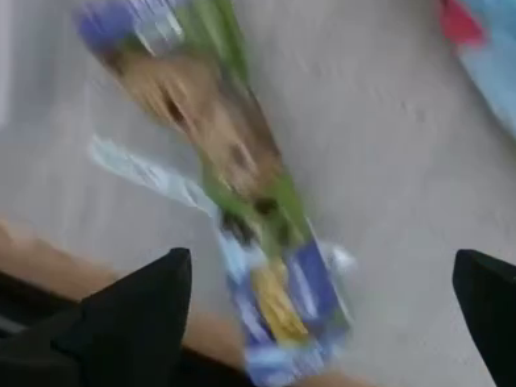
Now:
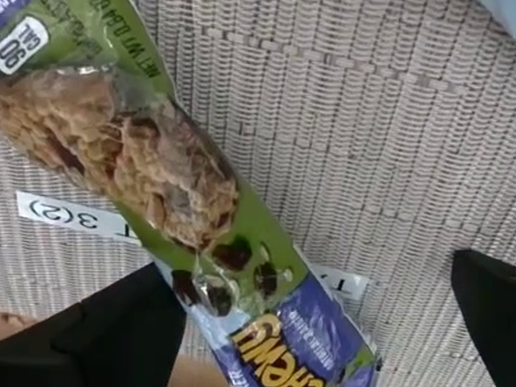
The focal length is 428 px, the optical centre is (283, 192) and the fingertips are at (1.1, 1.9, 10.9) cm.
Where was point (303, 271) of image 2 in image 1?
[309, 237]
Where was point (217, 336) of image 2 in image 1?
[239, 264]
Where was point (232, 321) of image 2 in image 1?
[253, 256]
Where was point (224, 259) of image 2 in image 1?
[260, 209]
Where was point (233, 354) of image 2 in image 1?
[246, 282]
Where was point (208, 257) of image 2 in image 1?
[251, 204]
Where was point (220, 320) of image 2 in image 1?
[245, 253]
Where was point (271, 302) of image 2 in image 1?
[282, 255]
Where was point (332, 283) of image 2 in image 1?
[326, 255]
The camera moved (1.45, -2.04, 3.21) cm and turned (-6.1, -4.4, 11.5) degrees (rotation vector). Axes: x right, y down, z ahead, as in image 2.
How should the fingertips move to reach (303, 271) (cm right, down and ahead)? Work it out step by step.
Match in image 1: (309, 237)
Lens distortion: small
Without the rotation = (309, 237) rotated by (6.1, 4.4, -11.5) degrees = (346, 182)
Disparity in y = 182 - 271 = -89 px
Pixels from centre = 182 - 192 = -10 px
Depth = (focal length × move down - pixels from centre × move ahead) / disparity = (428 × (-2.04) - (-10) × 3.21) / (-89) = (-873.12 - (-32.1)) / (-89) = -841.02 / (-89) = 9.4 cm
Right of the camera = (x - centre x) × depth / focal length = (303 - 283) × 9.4 / 428 = 0.4 cm
Down from the camera = (y - centre y) × depth / focal length = (271 - 192) × 9.4 / 428 = 1.7 cm
Offset = (right, down, depth) - fingertips = (0.4, 1.7, 9.4) - (1.1, 1.9, 10.9) = (-0.7, -0.2, -1.5) cm
Is that point where the fingertips would close? yes
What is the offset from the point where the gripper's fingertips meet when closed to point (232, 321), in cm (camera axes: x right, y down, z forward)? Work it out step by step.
Match in image 1: (253, 256)
Lens distortion: small
Without the rotation = (253, 256) rotated by (6.1, 4.4, -11.5) degrees = (295, 212)
Disparity in y = 212 - 321 = -109 px
Pixels from centre = 212 - 192 = 20 px
Depth = (focal length × move down - pixels from centre × move ahead) / disparity = (428 × (-2.04) - 20 × 3.21) / (-109) = (-873.12 - 64.2) / (-109) = -937.32 / (-109) = 8.6 cm
Right of the camera = (x - centre x) × depth / focal length = (232 - 283) × 8.6 / 428 = -1.0 cm
Down from the camera = (y - centre y) × depth / focal length = (321 - 192) × 8.6 / 428 = 2.6 cm
Offset = (right, down, depth) - fingertips = (-1.0, 2.6, 8.6) - (1.1, 1.9, 10.9) = (-2.1, 0.7, -2.3) cm
Is that point where the fingertips would close? maybe
